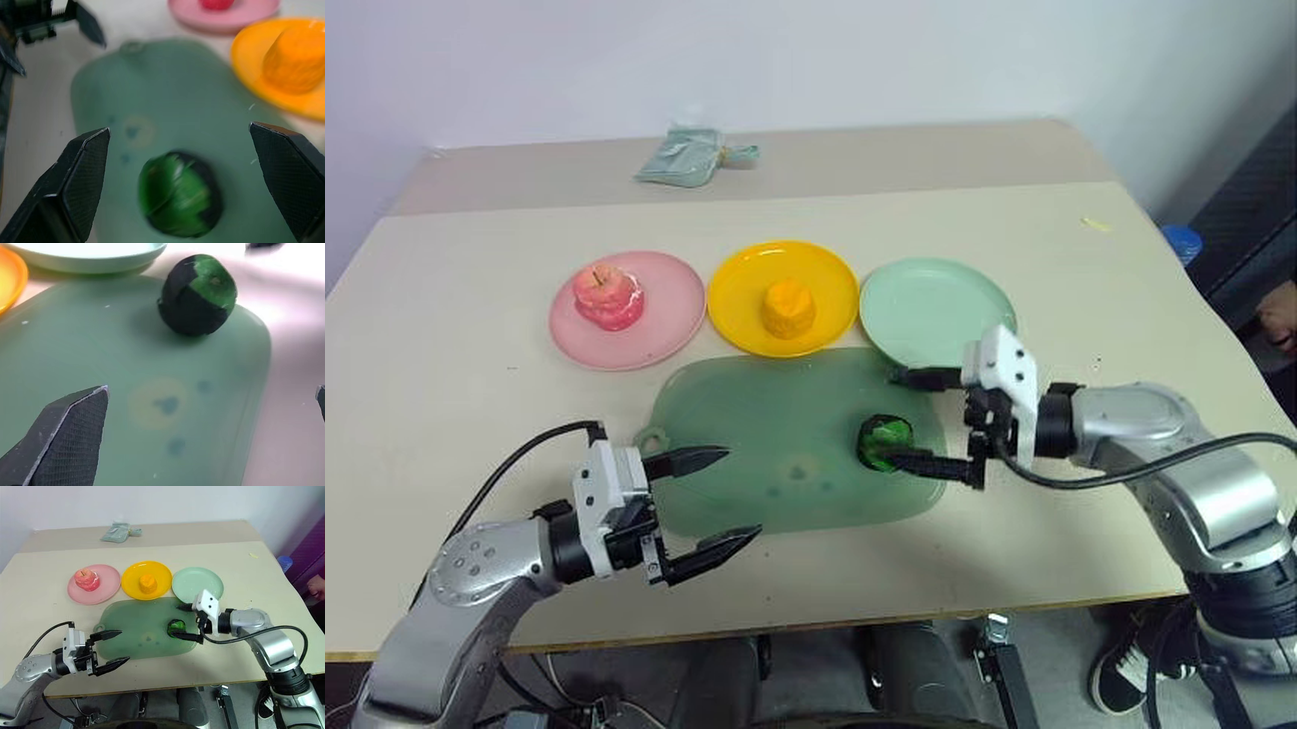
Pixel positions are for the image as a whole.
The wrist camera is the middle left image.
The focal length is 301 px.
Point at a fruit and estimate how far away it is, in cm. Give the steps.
Position in the image: (196, 294)
Edge pixels: (168, 325), (225, 269)
Apparent span = √((225 - 168)² + (325 - 269)²) = 80 px
Actual span ≈ 6.1 cm
Depth = focal length · actual span / apparent span = 301 · 6.1 / 80 = 23.0 cm
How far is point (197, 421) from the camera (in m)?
0.19
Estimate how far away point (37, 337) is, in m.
0.23
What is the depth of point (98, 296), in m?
0.28
